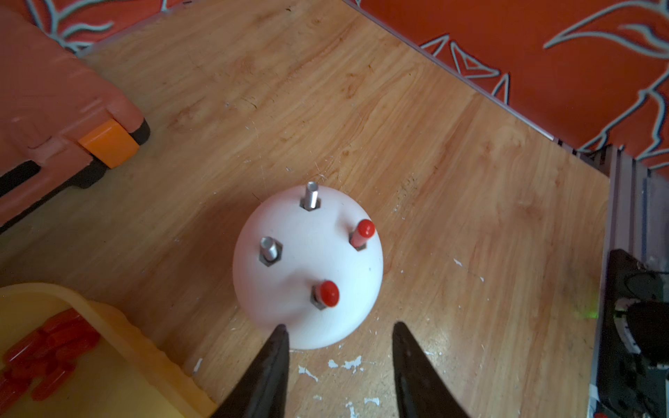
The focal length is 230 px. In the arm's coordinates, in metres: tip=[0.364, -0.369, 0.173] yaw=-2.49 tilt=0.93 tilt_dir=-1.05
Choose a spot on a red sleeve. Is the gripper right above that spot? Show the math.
Red sleeve: at (328, 293)
Spot straight below the gripper: (324, 330)
Offset right in the image ≈ -0.002 m
Offset up in the image ≈ 0.017 m
Image right, in the arm's axes = (cos(yaw), sin(yaw)) = (cos(-2.49), sin(-2.49)) = (-0.795, -0.606)
Image up, in the arm's axes = (-sin(yaw), cos(yaw)) = (0.606, -0.795)
Move = offset right × image right + offset up × image up = -0.002 × (-0.795, -0.606) + 0.017 × (0.606, -0.795) = (0.012, -0.012) m
Target = tip + move = (0.364, -0.369) + (0.012, -0.012) = (0.376, -0.381) m
Length of the move = √(0.012² + (-0.012)²) = 0.017 m
Lined up (within 0.02 m)? 0.017 < 0.02, so yes
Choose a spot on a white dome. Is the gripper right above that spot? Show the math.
White dome: at (318, 253)
Spot straight below the gripper: (324, 330)
Offset right in the image ≈ -0.005 m
Offset up in the image ≈ 0.041 m
Image right, in the arm's axes = (cos(yaw), sin(yaw)) = (cos(-2.49), sin(-2.49)) = (-0.795, -0.606)
Image up, in the arm's axes = (-sin(yaw), cos(yaw)) = (0.606, -0.795)
Move = offset right × image right + offset up × image up = -0.005 × (-0.795, -0.606) + 0.041 × (0.606, -0.795) = (0.029, -0.030) m
Target = tip + move = (0.364, -0.369) + (0.029, -0.030) = (0.393, -0.399) m
Length of the move = √(0.029² + (-0.030)²) = 0.042 m
Lined up (within 0.02 m)? 0.042 ≥ 0.02, so no
